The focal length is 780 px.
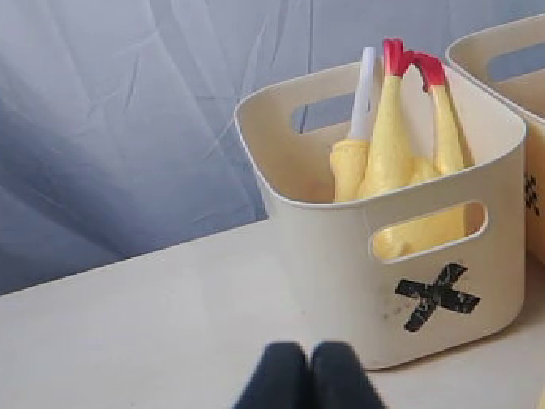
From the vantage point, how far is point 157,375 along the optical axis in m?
0.597

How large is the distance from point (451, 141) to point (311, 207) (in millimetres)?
178

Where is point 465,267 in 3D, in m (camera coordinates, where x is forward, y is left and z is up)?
(0.508, -0.127, -0.042)

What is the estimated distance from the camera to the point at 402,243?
53.9cm

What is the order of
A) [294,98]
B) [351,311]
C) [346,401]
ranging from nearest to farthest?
[346,401]
[351,311]
[294,98]

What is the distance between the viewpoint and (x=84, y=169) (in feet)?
3.036

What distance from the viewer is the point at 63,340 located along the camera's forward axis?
0.666 m

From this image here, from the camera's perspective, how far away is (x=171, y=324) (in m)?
0.651

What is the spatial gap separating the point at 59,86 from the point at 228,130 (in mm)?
190

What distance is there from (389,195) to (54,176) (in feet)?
1.929

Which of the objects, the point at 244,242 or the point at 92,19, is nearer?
the point at 244,242

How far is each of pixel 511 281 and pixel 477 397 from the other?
0.083m

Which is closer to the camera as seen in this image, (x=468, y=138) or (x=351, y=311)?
(x=351, y=311)

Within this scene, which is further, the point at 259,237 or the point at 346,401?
the point at 259,237

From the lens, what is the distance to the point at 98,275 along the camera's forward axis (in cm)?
74.8

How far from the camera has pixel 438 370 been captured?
53.5 cm

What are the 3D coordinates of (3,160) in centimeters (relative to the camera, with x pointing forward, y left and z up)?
(94.4, 31.9, 5.3)

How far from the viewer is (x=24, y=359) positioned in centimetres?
65.3

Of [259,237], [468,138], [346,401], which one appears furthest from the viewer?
[259,237]

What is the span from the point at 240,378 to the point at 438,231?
179 mm

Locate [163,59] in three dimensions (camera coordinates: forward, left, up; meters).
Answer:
(0.841, 0.117, 0.157)

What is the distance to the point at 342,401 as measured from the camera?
0.096 meters

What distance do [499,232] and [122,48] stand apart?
0.486 m
